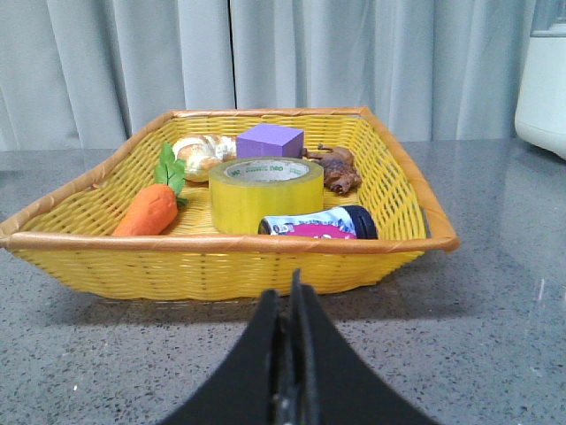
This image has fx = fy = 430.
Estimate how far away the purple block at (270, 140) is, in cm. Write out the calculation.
Actual size ≈ 7.9 cm
Edges: (236, 140), (303, 140)
Apparent size = 303 − 236 = 67 px
Depth = focal length × actual size ÷ apparent size = 430 × 7.9 ÷ 67 = 50.7 cm
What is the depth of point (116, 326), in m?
0.292
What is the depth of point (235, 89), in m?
0.751
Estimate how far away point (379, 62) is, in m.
0.736
